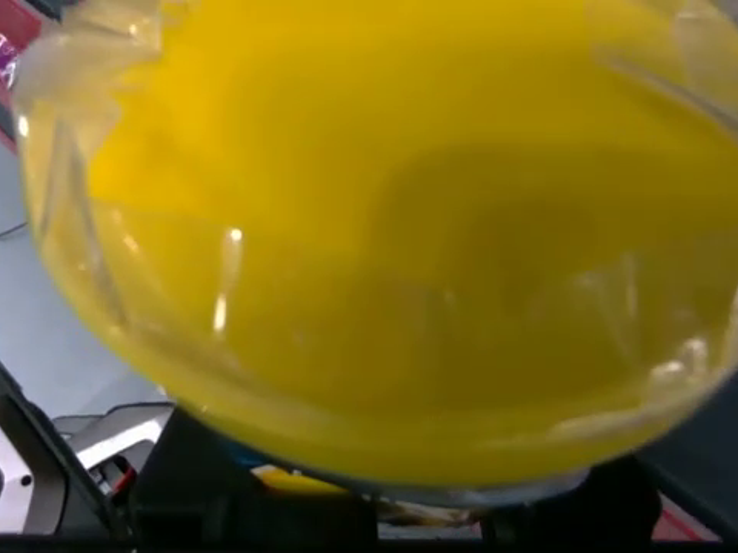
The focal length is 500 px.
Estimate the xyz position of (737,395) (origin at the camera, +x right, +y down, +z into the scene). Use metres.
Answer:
(0.158, 0.052, 0.234)

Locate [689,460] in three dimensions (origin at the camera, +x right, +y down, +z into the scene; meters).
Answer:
(0.131, 0.076, 0.221)

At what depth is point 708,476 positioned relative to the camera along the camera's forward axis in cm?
21.8

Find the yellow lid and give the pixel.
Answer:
(431, 215)

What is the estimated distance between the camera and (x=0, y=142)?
1.31 m

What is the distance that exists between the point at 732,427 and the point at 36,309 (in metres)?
1.44

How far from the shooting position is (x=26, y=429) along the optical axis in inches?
14.19

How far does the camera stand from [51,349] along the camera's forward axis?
4.011ft

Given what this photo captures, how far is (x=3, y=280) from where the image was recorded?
1244 mm

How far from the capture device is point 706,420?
22.9 cm

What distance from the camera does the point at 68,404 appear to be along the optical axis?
3.916 feet

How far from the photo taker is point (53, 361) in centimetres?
121.7
